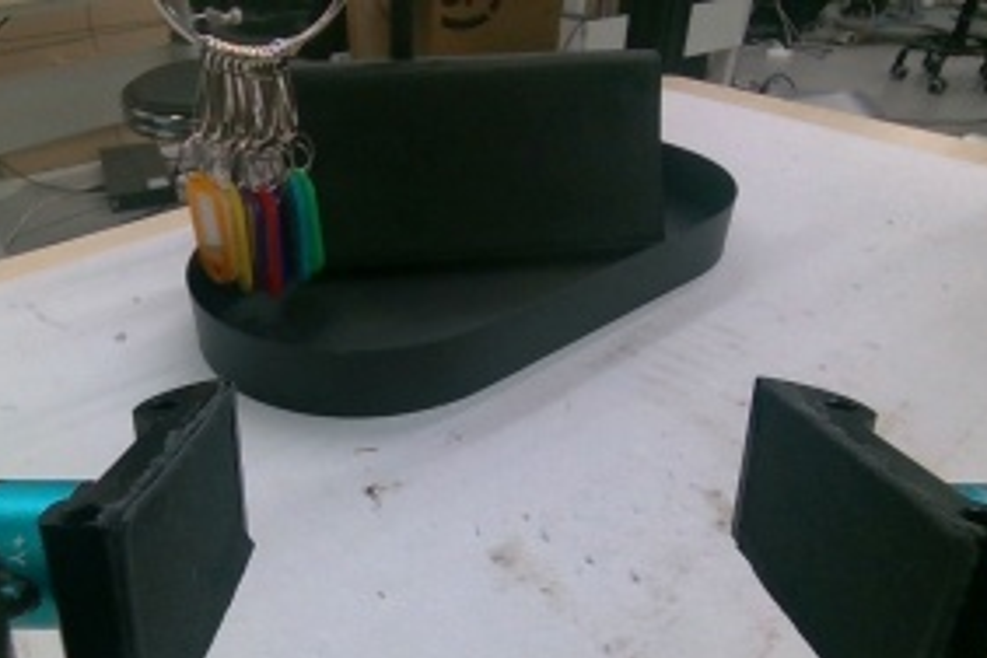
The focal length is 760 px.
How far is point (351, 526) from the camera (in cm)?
23.9
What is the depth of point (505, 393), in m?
0.296
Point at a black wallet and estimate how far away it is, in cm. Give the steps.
Position in the image: (488, 152)
Opposite edges: (476, 56), (486, 259)
Span in pixels = sqrt((486 - 476)**2 + (259 - 56)**2) = 203 px
True span ~ 9.5 cm
Depth = focal length * true span / span in pixels = 760 * 9.5 / 203 = 35.6 cm
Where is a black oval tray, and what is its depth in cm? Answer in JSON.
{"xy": [306, 358], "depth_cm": 27.1}
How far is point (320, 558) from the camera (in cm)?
22.9
